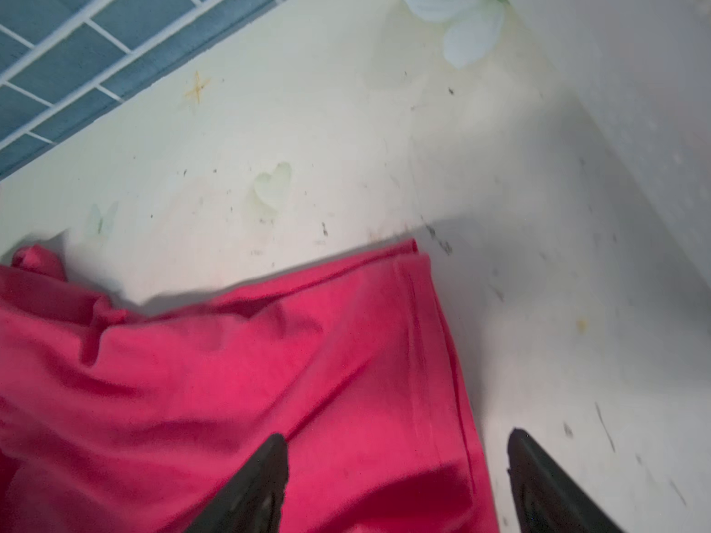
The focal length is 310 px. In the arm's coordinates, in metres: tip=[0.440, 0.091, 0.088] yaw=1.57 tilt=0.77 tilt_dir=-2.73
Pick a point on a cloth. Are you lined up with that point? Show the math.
Cloth: at (109, 410)
Going straight down, the gripper lands at: (434, 409)
Gap right in the image: about -0.222 m
Gap up in the image: about -0.011 m
Image right, in the arm's axes = (cos(yaw), sin(yaw)) = (cos(1.57), sin(1.57)) = (0.001, 1.000)
Image up, in the arm's axes = (-sin(yaw), cos(yaw)) = (-1.000, 0.001)
Move = gap right * image right + gap up * image up = -0.222 * (0.001, 1.000) + (-0.011) * (-1.000, 0.001) = (0.011, -0.222) m
Target = tip + move = (0.440, 0.091) + (0.011, -0.222) = (0.451, -0.131) m
Distance to move = sqrt(0.011^2 + (-0.222)^2) = 0.222 m
Lined up (within 0.02 m)? 0.222 >= 0.02, so no
